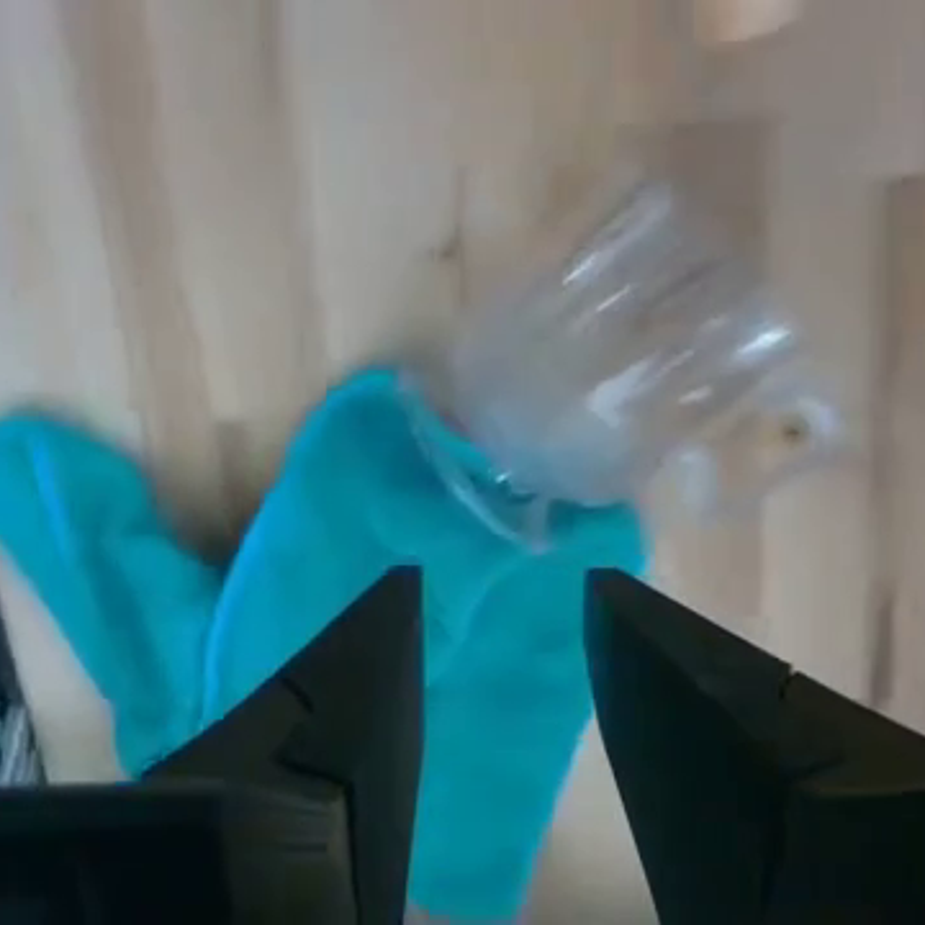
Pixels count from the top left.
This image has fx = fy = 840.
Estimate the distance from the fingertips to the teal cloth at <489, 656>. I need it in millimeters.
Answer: 187 millimeters in a straight line.
